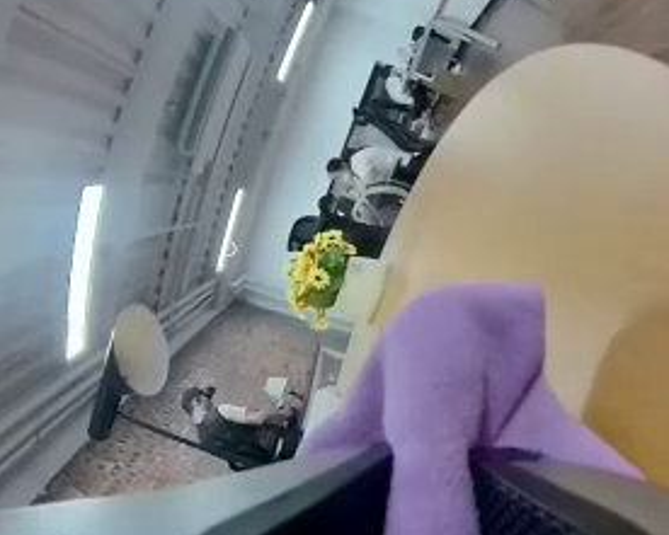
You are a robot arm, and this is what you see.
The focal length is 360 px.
(1) Say the depth of the spot at (612,182). Answer in feet. Reply in plain English.
Solution: The camera is separated from the spot at (612,182) by 0.5ft.
(2) Say whether the cloth @ (437,478) sits closer to the lens than the spot at (631,233) does. Answer yes or no.
Solution: Yes
(3) The spot at (338,163) farther than the spot at (415,269) by? Answer in feet. Reply in plain English.
Solution: The camera's distance to the spot at (338,163) is greater than its distance to the spot at (415,269) by 8.5ft.
(4) Depth check: is the spot at (139,410) in front of the spot at (197,165) from the camera's point of view? Answer yes or no.
Solution: Yes
